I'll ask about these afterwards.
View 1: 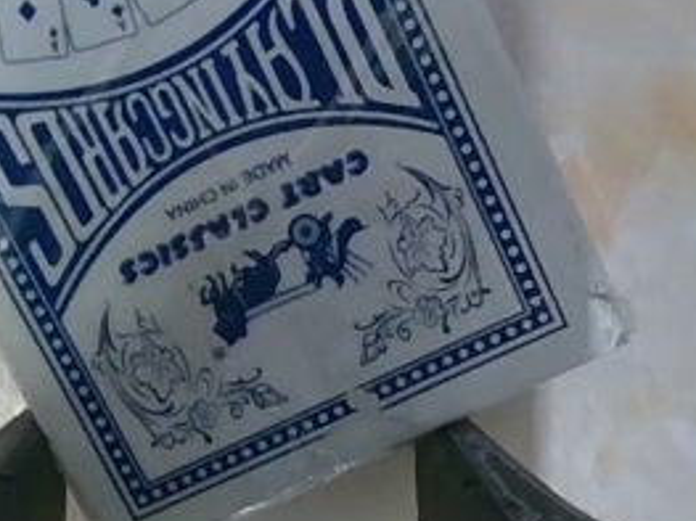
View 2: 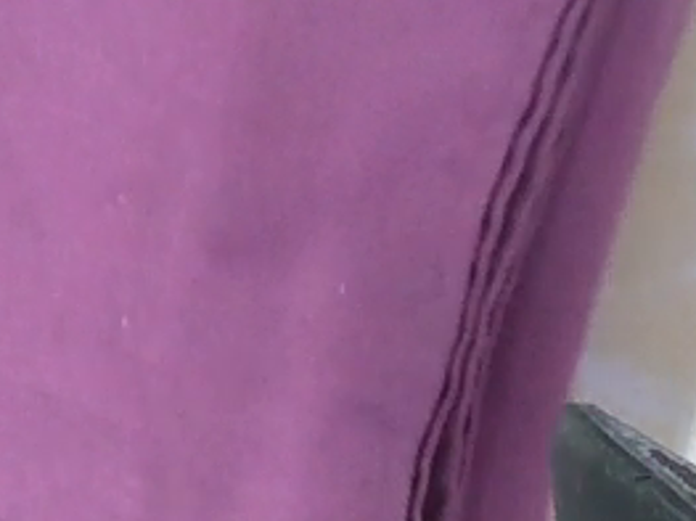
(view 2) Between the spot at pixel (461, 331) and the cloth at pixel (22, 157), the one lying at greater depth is the cloth at pixel (22, 157).
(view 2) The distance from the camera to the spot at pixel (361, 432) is twenty centimetres.
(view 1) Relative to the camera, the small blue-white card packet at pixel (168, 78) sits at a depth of twelve centimetres.
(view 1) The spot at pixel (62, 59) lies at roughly eleven centimetres from the camera.
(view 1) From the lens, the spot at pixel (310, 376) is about twelve centimetres away.
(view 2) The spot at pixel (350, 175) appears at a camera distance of twenty-one centimetres.
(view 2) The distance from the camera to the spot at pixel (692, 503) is eleven centimetres.
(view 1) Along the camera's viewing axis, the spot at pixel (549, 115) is fourteen centimetres out.
